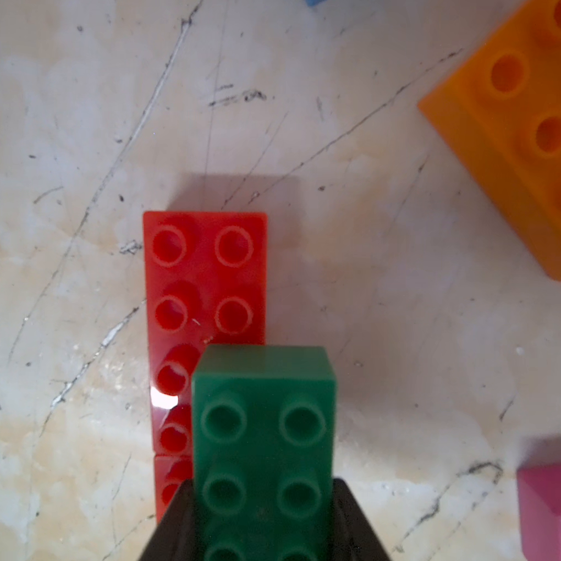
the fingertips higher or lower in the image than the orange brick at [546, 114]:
Lower
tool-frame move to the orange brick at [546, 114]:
Right 68mm, up 85mm, forward 33mm
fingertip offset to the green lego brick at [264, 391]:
Right 2mm, up 33mm, forward 3mm
